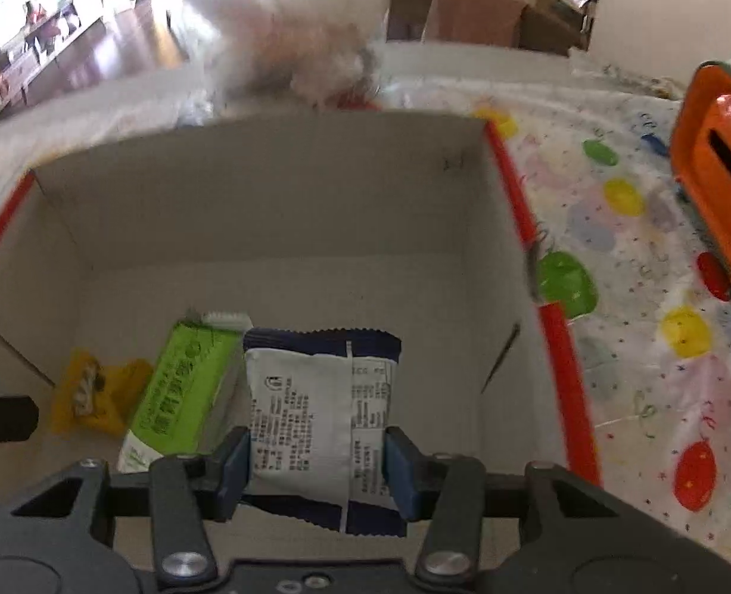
In this picture, how far from the camera is the point at x=351, y=369 in m? 0.150 m.
Say which is nearer to the lens: the point at x=107, y=103 or the point at x=487, y=203. The point at x=487, y=203.
The point at x=545, y=315 further away than the point at x=675, y=252? Yes or no? No.
